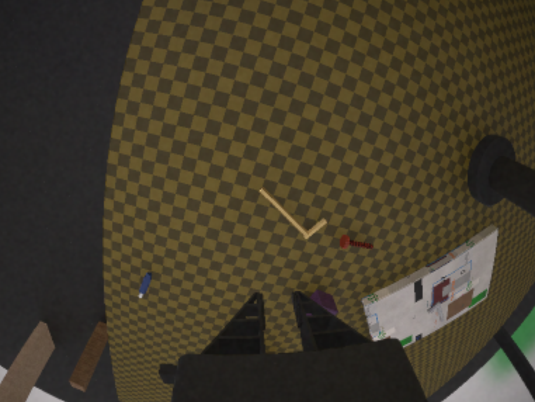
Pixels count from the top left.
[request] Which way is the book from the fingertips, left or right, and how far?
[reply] right by 239 mm
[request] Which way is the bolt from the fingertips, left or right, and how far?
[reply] right by 97 mm
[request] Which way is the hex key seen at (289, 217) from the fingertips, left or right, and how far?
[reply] right by 26 mm
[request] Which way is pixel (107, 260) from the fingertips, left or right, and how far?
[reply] left by 182 mm
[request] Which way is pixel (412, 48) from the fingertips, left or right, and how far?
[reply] right by 143 mm
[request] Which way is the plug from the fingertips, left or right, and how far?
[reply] left by 133 mm
